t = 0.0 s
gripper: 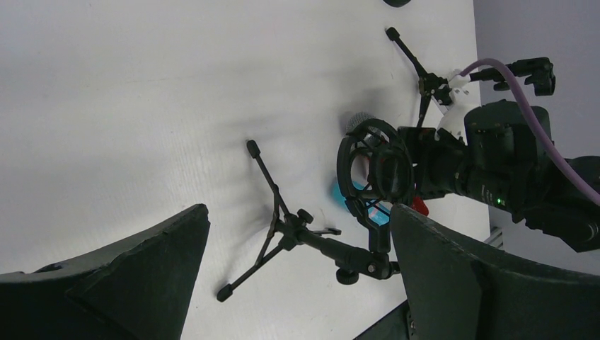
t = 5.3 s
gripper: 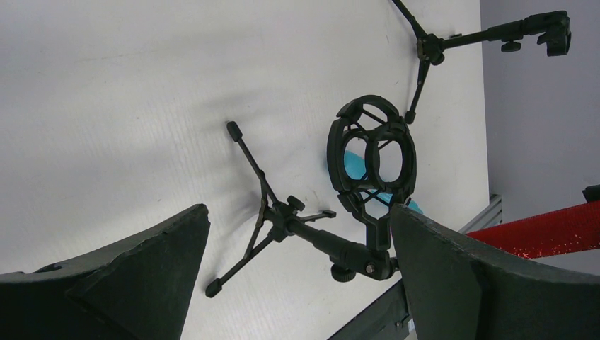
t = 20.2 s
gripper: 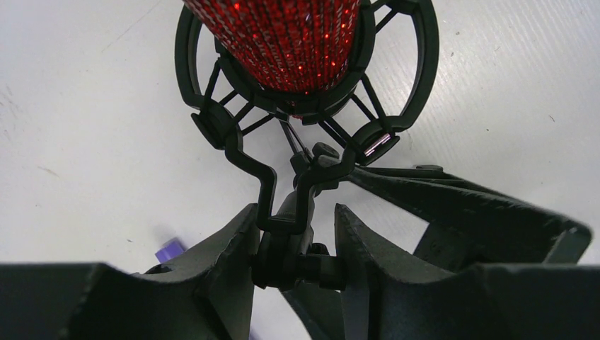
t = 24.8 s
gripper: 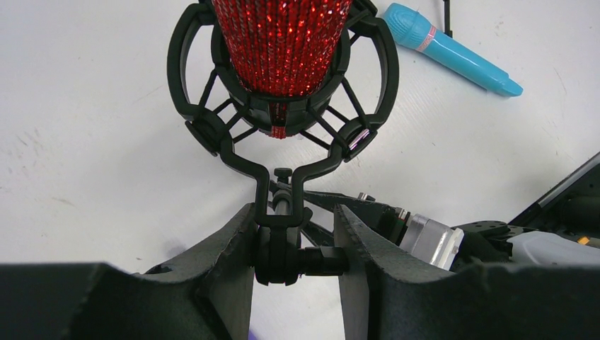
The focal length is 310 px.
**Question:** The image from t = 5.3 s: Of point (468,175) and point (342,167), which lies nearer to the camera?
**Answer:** Point (342,167).

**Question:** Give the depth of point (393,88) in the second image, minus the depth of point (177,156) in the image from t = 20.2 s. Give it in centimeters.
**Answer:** 17.3 cm.

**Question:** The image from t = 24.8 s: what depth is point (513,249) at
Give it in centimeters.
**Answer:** Around 25.9 cm.

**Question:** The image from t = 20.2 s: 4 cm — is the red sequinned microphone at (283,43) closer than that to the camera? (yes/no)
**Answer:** No.

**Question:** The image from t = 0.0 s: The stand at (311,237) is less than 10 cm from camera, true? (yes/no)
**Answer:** No.

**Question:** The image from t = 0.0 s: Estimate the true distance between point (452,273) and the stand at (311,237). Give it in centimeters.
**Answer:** Around 25.1 cm.

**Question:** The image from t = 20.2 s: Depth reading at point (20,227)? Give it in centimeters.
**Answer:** Around 37.3 cm.

